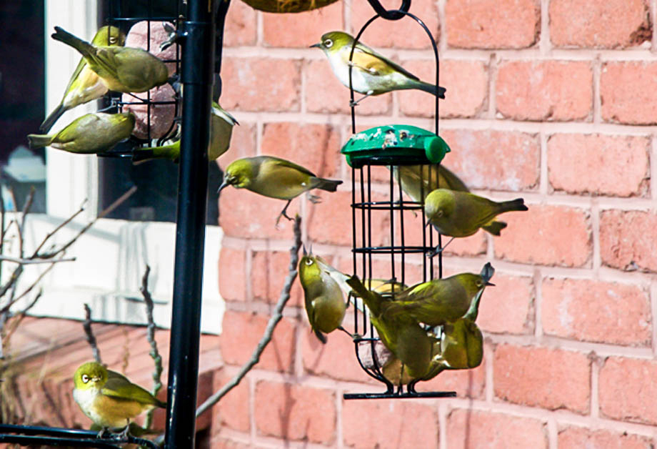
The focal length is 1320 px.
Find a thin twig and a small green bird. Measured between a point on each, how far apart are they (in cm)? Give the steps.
Thin twig: pixel (268, 328), depth ≈ 137.3 cm
Small green bird: pixel (368, 68), depth ≈ 113.2 cm
Difference across the image ≈ 26.0 cm
Depth difference = 137.3 - 113.2 = 24.1 cm
Total distance = √(difference across the image² + depth difference²) = √(26.0² + 24.1²) = 35.5 cm
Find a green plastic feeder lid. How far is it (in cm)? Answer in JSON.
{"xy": [394, 147], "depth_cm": 101.7}
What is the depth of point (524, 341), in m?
1.333
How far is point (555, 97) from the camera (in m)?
1.301
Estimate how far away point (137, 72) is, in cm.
95.8
